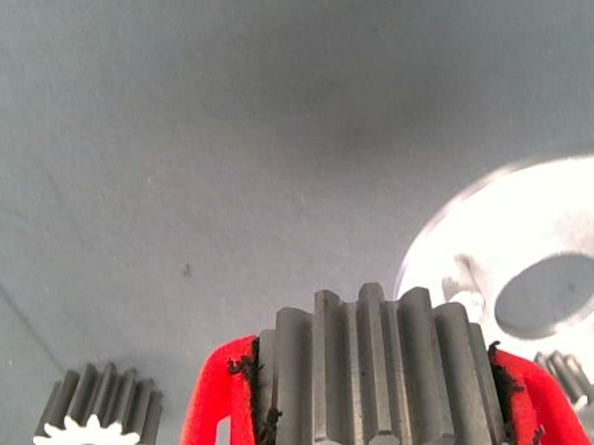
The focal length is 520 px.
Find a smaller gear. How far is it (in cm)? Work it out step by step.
Position in the image: (95, 435)
Edges: (45, 413), (155, 440)
Size in the image = sqrt((155 - 45)**2 + (440 - 413)**2) = 113 px
True size ~ 4.8 cm
Depth = focal length * true size / size in the image = 520 * 4.8 / 113 = 22.1 cm
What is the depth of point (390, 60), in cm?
17.0
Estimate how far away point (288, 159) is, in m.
0.186
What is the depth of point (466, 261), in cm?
21.0
